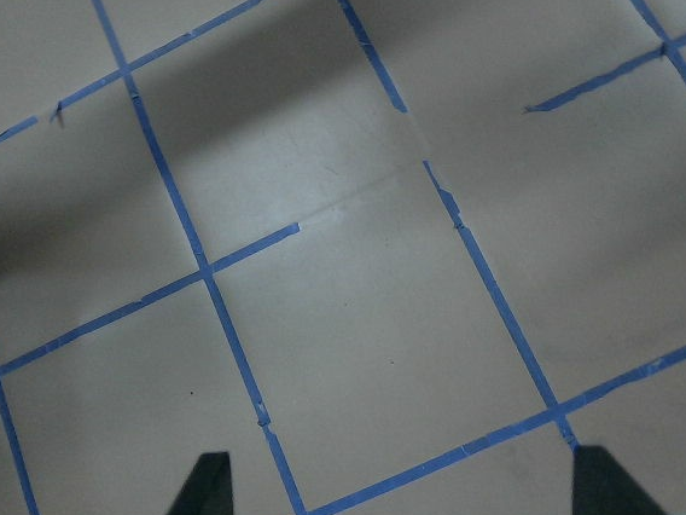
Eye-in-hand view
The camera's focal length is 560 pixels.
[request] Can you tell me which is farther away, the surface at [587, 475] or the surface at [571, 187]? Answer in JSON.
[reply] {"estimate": "surface at [571, 187]"}
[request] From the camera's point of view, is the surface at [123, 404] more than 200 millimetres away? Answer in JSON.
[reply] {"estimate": true}
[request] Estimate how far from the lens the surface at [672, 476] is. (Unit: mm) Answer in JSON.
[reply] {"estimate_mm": 444}
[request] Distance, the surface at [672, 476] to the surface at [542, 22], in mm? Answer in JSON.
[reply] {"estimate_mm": 413}
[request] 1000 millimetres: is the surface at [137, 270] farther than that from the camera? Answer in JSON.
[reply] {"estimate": false}
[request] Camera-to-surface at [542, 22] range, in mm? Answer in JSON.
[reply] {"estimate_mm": 523}
